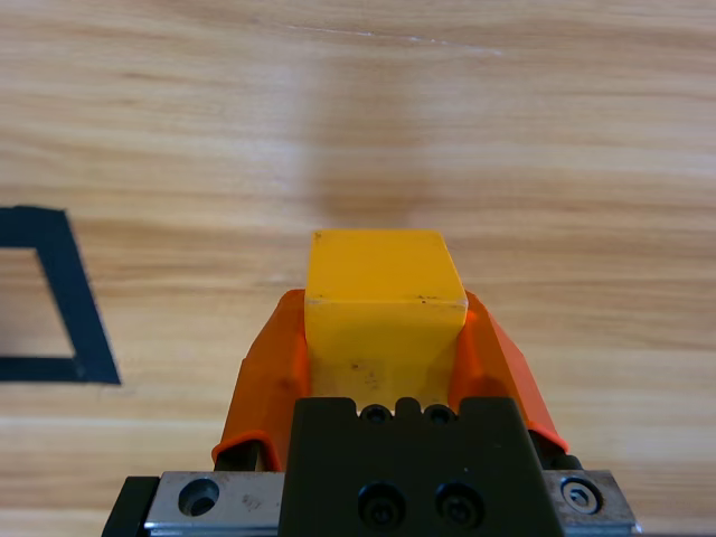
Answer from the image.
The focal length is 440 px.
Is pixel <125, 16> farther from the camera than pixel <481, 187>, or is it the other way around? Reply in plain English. Of pixel <125, 16> and pixel <481, 187>, the one sitting further away is pixel <481, 187>.
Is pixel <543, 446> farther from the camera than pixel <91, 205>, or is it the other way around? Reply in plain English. Of pixel <543, 446> and pixel <91, 205>, the one sitting further away is pixel <91, 205>.
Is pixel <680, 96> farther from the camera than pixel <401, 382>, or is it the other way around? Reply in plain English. Of pixel <680, 96> and pixel <401, 382>, the one sitting further away is pixel <680, 96>.
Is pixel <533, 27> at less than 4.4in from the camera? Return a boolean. False
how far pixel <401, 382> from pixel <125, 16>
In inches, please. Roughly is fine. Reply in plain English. The direct distance between pixel <401, 382> and pixel <125, 16> works out to 6in.
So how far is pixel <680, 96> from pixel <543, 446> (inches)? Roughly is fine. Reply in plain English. The Euclidean distance from pixel <680, 96> to pixel <543, 446> measures 6in.
